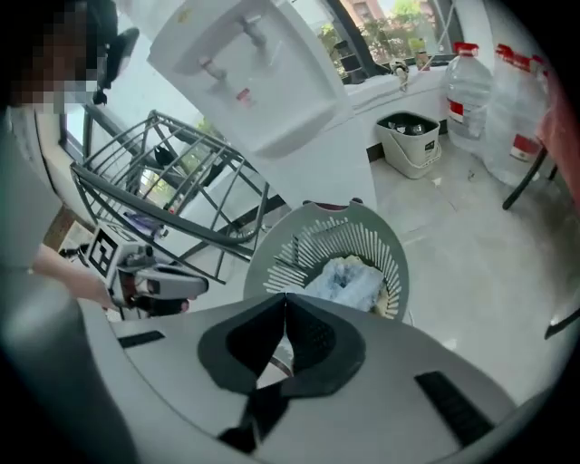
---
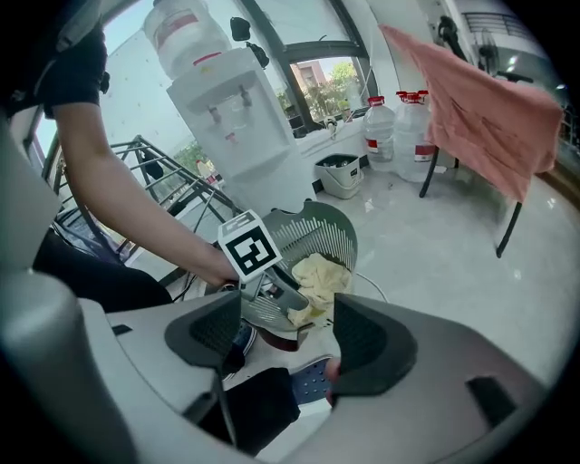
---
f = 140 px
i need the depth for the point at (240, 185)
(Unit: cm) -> 47.9 cm
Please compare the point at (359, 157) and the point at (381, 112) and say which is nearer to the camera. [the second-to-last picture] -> the point at (359, 157)
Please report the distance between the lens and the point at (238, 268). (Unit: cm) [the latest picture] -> 18.5 cm
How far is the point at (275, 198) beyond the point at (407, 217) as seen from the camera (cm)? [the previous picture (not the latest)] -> 47.1 cm
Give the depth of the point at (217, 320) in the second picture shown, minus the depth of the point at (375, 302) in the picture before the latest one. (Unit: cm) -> -26.6 cm
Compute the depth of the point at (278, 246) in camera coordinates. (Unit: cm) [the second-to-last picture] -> 38.3 cm
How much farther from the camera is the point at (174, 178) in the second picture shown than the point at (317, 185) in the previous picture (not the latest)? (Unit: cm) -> 39.3 cm
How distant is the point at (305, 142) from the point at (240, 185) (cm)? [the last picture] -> 57.2 cm
